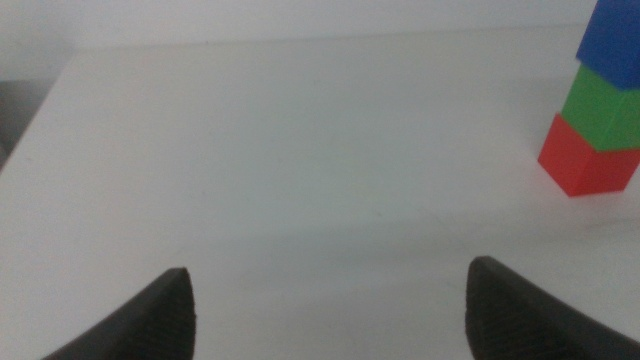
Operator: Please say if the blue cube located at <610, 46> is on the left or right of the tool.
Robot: Right for the blue cube located at <610, 46>.
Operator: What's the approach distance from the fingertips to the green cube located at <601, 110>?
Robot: 21.6 cm in the pointing direction.
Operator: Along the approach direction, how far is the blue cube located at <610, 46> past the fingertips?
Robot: Something like 20.9 cm.
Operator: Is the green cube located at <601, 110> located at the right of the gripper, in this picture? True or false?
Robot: True
